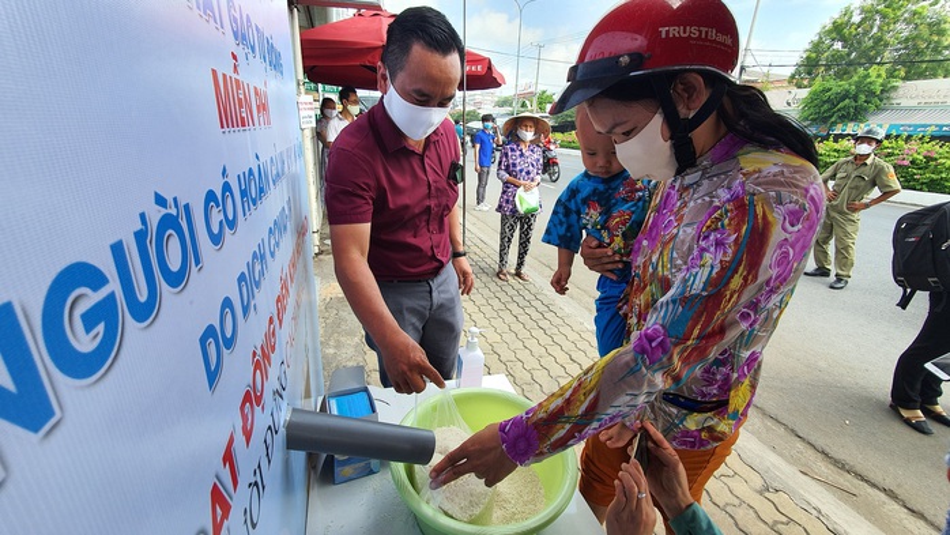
depth from camera for the black dispensing pipe
(Unit: inches) Digits only.

29.7

What is the distance between the camera and the floral sleeve at 690,313? (Unit: inches) Digits only.

27.6

How far is the spot at pixel 399,183 from me, looking through this camera? (Unit: inches) Digits only.

45.8

